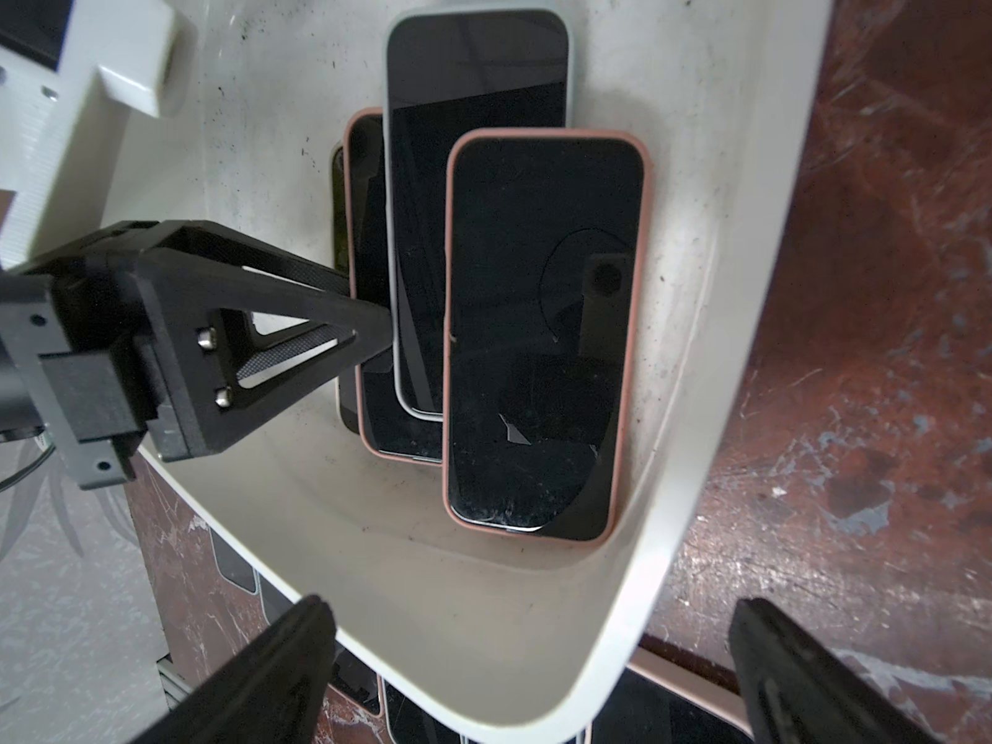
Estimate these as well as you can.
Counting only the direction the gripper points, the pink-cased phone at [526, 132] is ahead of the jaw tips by 0.105 metres.
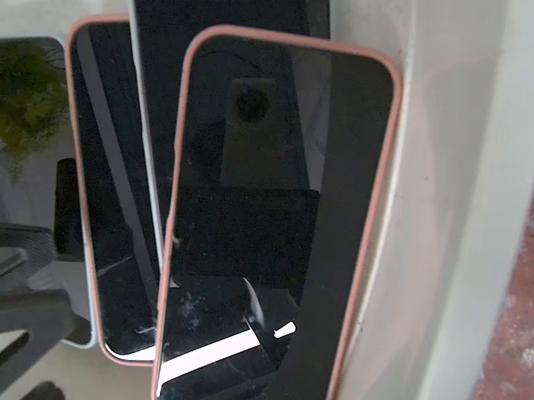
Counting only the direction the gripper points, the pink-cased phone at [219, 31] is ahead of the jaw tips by 0.068 metres.
